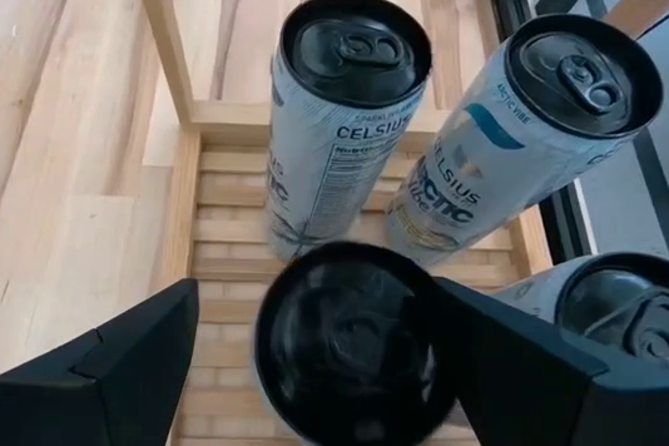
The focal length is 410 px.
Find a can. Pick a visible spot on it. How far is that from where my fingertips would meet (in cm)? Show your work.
Where the fingertips would meet: at (317, 293), depth ≈ 10.9 cm
Can: at (564, 94), depth ≈ 14.3 cm
Forward = object depth - fingertip depth = 14.3 - 10.9 = 3.4 cm
Right of the fingertips ≈ 9.1 cm
Down from the fingertips ≈ -6.4 cm
Distance = sqrt(forward^2 + right^2 + down^2) = sqrt(3.4^2 + 9.1^2 + (-6.4)^2) = 11.6 cm
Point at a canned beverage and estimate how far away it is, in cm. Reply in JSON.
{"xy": [609, 296], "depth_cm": 11.7}
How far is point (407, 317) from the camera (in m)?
0.11
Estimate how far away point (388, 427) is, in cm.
9.6
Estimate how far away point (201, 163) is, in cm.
29.8
